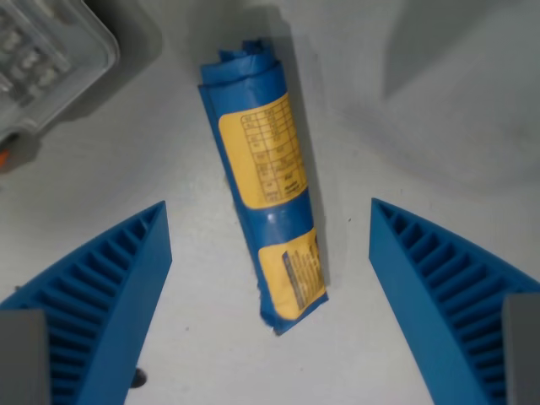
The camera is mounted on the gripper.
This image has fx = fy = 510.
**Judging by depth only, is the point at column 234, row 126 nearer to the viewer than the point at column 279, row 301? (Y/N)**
Y

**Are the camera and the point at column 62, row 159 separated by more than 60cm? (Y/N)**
N

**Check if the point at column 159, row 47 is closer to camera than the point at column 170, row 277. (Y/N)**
Y

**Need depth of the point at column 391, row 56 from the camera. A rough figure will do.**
about 25cm

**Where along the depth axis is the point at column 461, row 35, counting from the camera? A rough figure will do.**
about 24cm

